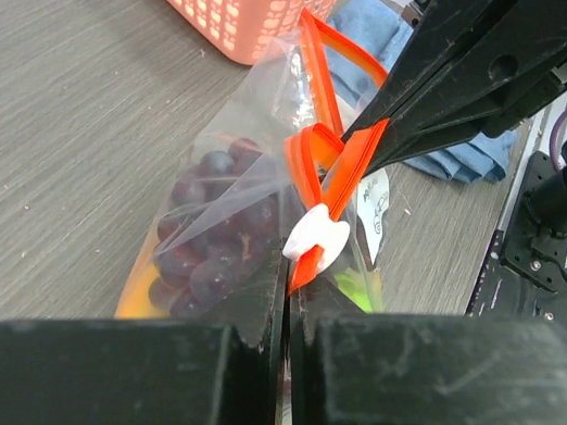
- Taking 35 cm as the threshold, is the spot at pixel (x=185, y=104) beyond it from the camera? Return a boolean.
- True
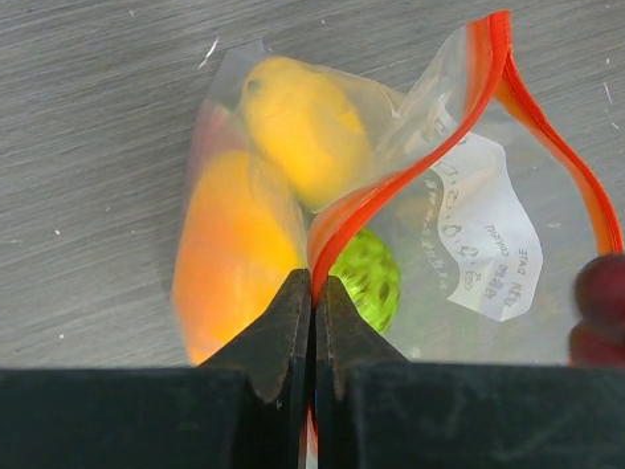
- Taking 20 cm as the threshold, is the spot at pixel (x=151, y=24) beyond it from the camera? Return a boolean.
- True
